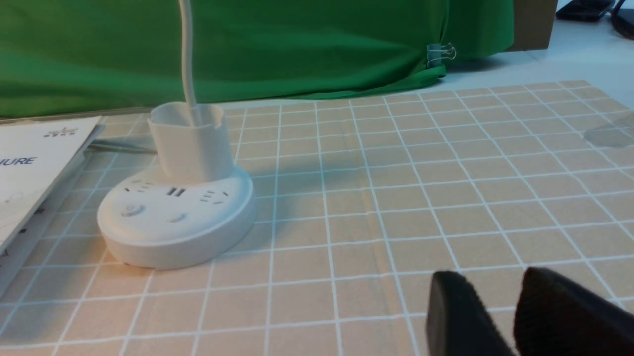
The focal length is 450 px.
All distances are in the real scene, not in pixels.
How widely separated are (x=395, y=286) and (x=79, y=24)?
516mm

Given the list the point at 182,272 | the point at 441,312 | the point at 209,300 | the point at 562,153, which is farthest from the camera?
the point at 562,153

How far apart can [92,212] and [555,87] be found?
1.920 feet

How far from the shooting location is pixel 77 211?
0.432m

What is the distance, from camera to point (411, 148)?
0.496m

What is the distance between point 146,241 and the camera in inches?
13.60

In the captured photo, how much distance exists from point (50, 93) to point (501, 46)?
0.624 metres

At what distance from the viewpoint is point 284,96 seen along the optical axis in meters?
0.627

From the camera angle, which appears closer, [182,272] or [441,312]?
[441,312]

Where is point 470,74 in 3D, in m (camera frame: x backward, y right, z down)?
(-0.661, 0.226, -0.159)

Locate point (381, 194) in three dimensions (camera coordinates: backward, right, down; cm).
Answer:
(-42.8, 6.1, 1.1)

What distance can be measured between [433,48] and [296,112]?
0.666ft

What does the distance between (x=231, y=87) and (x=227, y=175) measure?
0.244 meters

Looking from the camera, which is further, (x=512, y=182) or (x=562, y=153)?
(x=562, y=153)

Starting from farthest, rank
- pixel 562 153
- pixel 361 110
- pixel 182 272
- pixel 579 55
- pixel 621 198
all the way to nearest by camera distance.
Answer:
1. pixel 579 55
2. pixel 361 110
3. pixel 562 153
4. pixel 621 198
5. pixel 182 272

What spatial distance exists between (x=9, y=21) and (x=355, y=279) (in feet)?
1.810

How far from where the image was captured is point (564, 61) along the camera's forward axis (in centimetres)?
68.3

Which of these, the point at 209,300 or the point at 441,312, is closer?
the point at 441,312

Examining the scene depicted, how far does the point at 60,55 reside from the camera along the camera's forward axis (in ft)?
1.949

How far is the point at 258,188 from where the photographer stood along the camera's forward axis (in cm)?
44.7

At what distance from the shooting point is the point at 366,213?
0.404 meters

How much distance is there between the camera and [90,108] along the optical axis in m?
0.622

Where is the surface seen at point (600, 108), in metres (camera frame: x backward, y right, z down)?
(-0.548, 0.345, -0.090)
